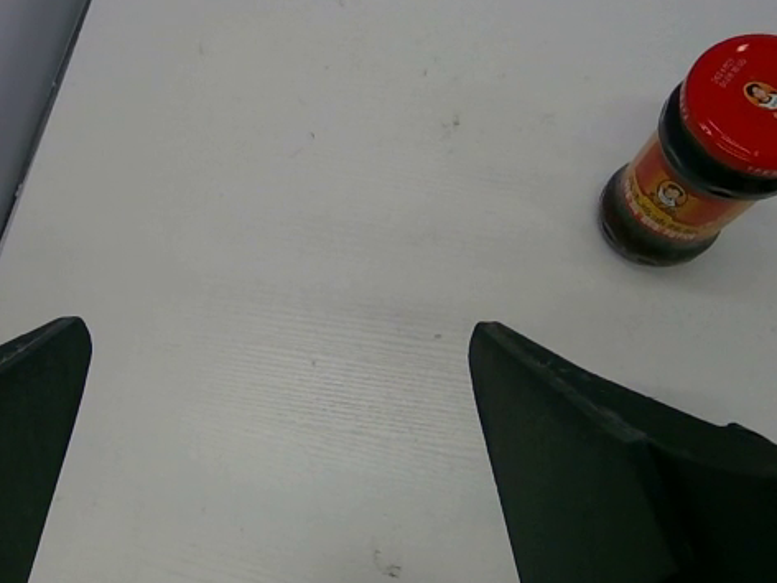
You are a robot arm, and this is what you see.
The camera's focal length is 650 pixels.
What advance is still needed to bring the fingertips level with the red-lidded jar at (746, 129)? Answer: 12.5cm
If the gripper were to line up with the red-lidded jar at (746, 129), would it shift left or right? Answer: Right
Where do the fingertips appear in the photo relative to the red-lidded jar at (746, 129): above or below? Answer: Below
